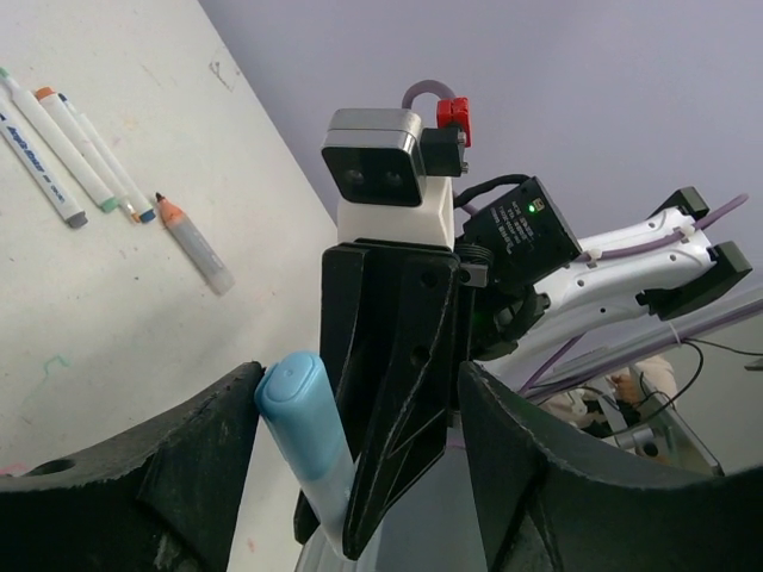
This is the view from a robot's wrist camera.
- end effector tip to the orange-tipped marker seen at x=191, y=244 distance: 31 cm
